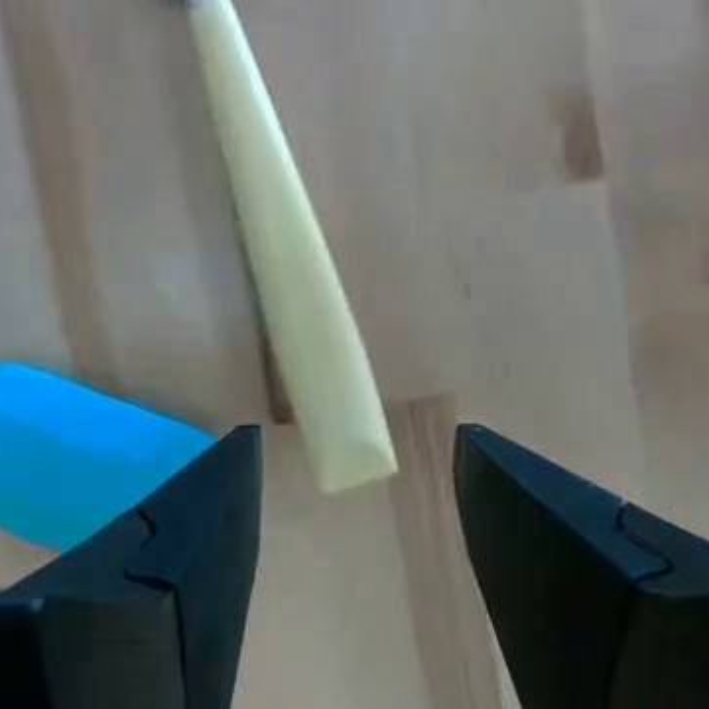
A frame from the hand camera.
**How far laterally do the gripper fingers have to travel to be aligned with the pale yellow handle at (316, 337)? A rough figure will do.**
9 mm left

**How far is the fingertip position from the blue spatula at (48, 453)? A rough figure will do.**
approximately 80 mm

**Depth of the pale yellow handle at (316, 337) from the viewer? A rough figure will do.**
approximately 143 mm

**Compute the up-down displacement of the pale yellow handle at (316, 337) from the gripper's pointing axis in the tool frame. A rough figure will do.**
8 mm up

